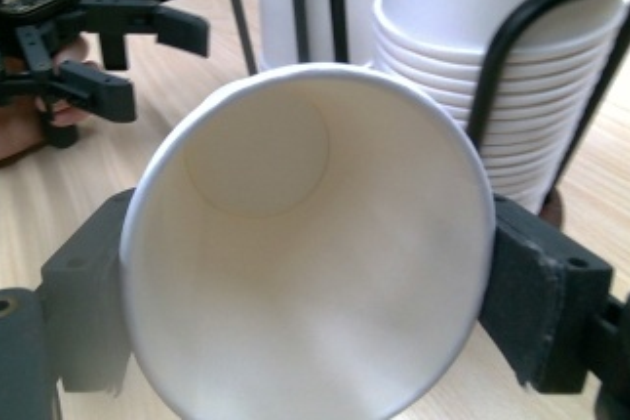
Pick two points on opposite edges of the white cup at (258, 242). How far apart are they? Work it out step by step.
True size ≈ 6.9 cm
Endpoints: (123, 242), (490, 242)
Apparent size = 490 - 123 = 367 px
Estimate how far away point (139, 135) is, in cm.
31.1
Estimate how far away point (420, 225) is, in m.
0.097
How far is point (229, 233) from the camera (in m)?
0.140
